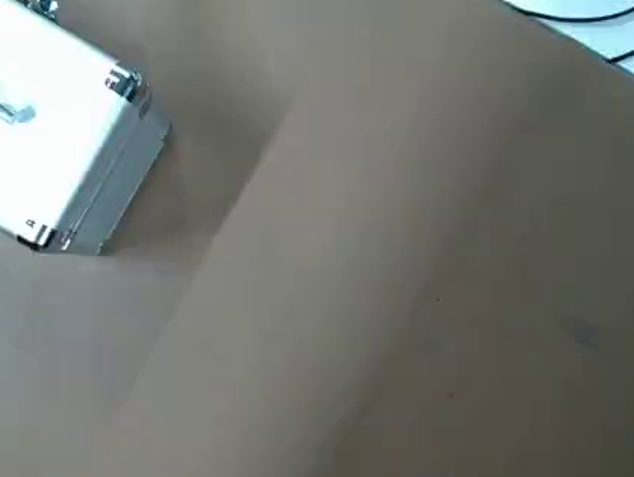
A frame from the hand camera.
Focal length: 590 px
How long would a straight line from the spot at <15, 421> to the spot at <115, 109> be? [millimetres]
349 mm

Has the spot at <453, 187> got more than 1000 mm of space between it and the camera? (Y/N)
N

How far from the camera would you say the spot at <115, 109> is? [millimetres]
442 mm

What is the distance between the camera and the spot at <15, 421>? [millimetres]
571 mm

